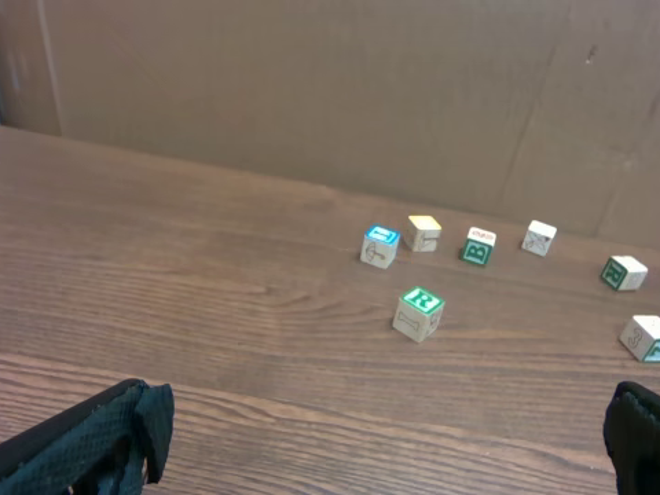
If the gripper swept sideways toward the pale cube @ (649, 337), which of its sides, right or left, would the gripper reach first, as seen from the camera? left
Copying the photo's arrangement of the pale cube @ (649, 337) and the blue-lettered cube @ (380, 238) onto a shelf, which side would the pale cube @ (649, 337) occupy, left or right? right
